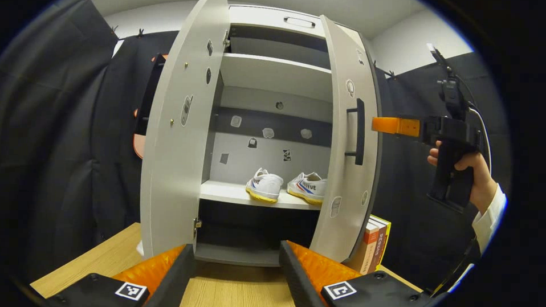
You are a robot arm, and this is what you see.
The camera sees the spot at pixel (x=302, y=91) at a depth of 683mm.
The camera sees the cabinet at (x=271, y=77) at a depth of 585mm.
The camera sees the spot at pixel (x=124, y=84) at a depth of 672mm.
